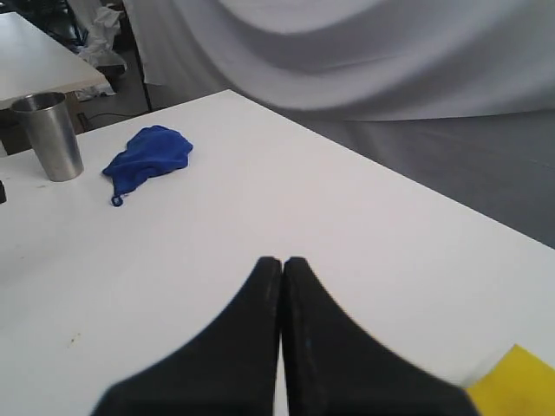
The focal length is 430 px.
Along its longest axis, how long is the steel cup, in m? Digits only. 0.157
farther from camera: the blue cloth or the sponge? blue cloth
The steel cup seen at (52, 133) to the blue cloth seen at (148, 160), how far, in m? Digits only. 0.159
At what distance from the camera does the steel cup appear, in m? Digits only. 0.726
